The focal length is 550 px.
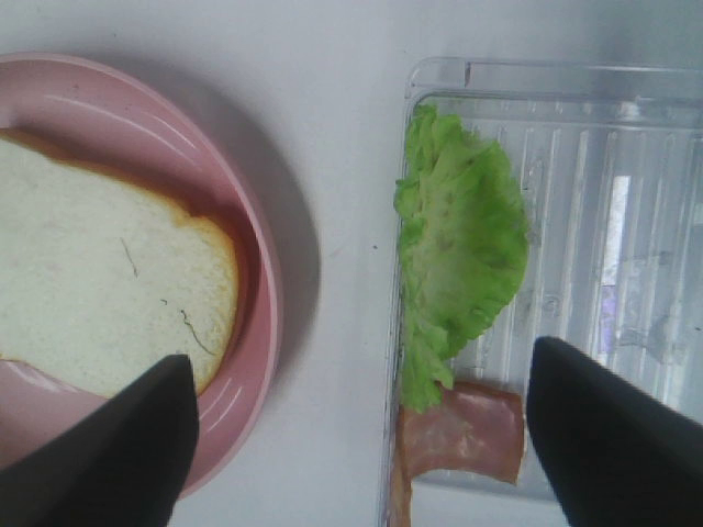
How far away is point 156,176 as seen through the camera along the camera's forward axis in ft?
0.823

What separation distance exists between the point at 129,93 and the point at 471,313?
175 millimetres

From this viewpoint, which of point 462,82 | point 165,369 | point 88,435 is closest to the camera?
point 88,435

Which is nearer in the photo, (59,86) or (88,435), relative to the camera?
(88,435)

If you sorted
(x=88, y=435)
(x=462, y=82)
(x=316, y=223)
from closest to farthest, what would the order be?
(x=88, y=435) < (x=462, y=82) < (x=316, y=223)

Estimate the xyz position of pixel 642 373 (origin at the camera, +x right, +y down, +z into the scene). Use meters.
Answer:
(0.128, 0.057, 0.244)

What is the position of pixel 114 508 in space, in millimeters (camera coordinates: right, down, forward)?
(-36, 41, 85)

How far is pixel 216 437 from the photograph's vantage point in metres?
0.258

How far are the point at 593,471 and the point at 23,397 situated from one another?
0.291m

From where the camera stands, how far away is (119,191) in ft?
0.770

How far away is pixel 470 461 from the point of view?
0.816 ft

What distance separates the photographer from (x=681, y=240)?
0.769 feet

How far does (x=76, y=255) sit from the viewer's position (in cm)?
24.1

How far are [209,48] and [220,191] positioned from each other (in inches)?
2.54

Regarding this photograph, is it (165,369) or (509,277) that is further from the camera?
(509,277)

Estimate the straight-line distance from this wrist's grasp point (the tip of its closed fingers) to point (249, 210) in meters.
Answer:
0.114

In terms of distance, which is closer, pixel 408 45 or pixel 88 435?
pixel 88 435

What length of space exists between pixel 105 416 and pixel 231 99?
0.185m

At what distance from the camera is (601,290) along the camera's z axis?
24.2 centimetres

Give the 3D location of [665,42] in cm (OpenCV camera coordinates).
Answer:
(12.5, -8.0, 22.1)

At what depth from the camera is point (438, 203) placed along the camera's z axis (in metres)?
0.221

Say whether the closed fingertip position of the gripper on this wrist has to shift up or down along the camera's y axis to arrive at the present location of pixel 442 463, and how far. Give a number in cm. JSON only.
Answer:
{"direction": "down", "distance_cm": 6.9}

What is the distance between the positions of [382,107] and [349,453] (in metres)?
0.167

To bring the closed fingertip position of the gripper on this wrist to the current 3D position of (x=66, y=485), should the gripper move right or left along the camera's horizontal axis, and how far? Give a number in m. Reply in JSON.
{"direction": "left", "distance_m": 0.038}

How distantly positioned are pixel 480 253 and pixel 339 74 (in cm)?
9.9

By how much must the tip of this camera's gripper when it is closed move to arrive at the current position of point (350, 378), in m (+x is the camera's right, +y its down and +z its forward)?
(0.000, 0.034, 0.144)

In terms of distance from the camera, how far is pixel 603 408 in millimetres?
87
